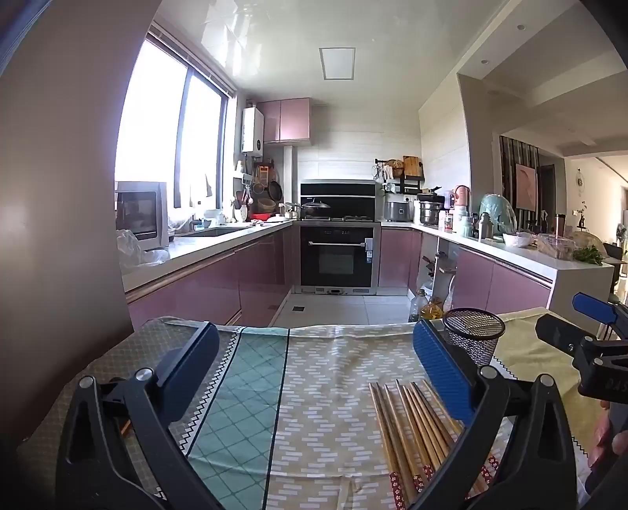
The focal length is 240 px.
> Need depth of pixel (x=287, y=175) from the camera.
Maybe 2.813 meters.
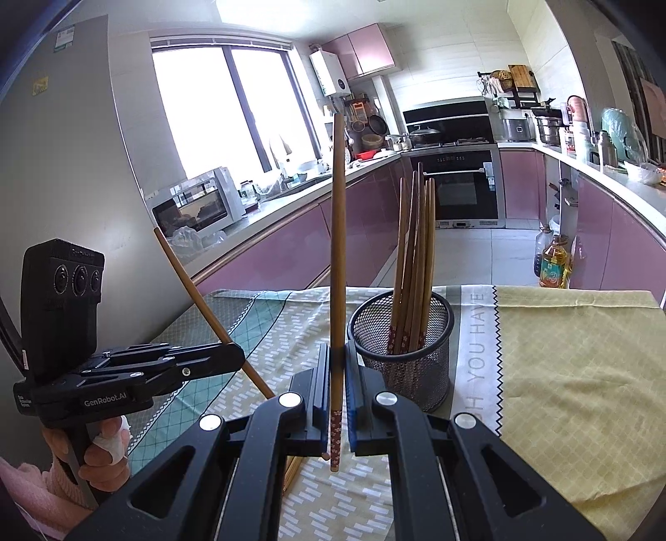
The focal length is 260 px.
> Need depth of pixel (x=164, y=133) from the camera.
Maybe 0.944 meters.
